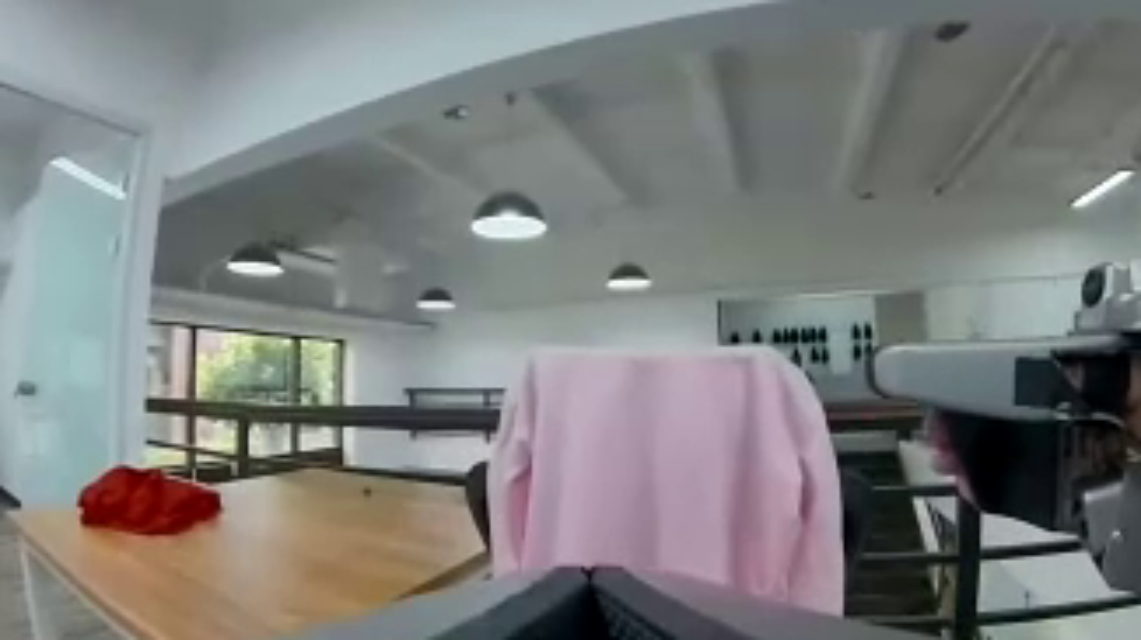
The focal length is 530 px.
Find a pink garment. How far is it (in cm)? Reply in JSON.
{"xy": [670, 466], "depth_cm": 52.0}
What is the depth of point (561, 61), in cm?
177.2
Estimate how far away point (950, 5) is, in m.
1.353
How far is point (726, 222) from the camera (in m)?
7.161
